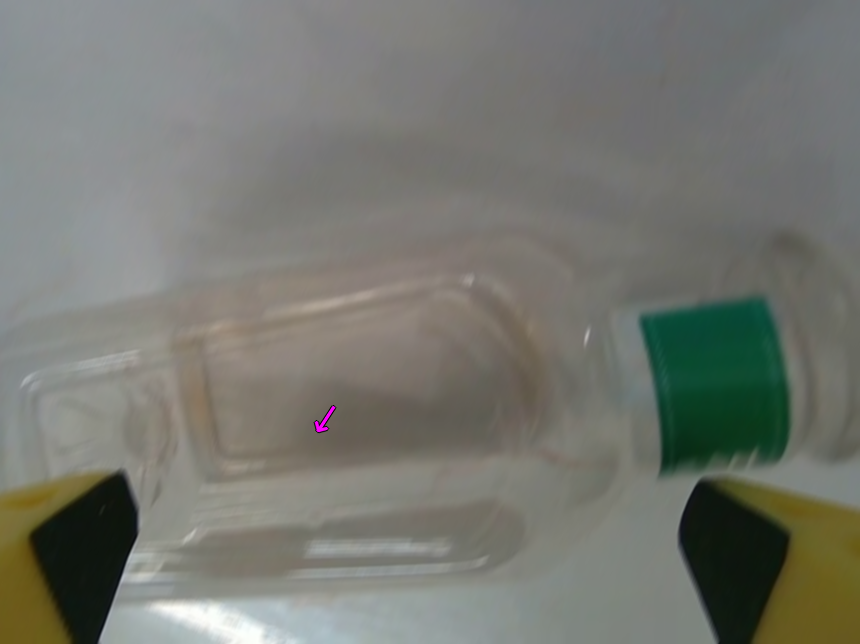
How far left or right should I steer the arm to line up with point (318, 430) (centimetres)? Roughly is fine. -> 2 centimetres to the left.
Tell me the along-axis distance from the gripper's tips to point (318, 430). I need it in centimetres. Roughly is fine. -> 5 centimetres.
